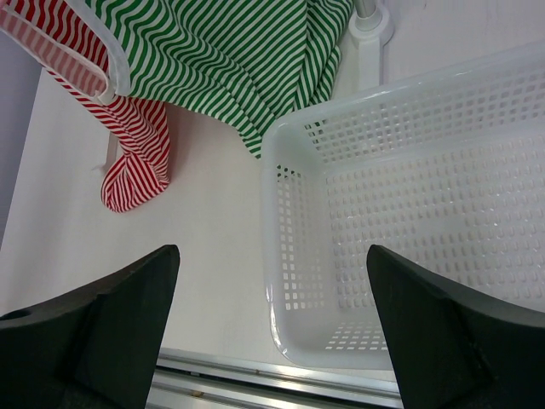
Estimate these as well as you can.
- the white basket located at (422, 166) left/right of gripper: right
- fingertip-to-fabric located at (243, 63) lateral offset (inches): left 1.6
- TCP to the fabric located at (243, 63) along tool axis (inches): 14.1
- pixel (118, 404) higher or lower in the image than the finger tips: lower
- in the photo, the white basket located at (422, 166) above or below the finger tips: above
